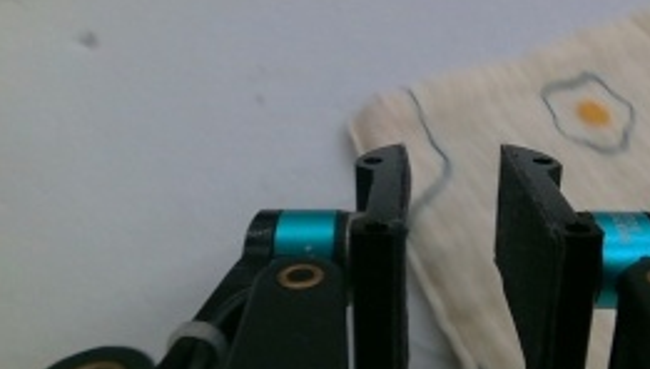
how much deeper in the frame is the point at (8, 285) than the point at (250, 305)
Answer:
0.070 metres
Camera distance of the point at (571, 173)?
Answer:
0.145 metres
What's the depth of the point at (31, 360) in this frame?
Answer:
0.127 metres
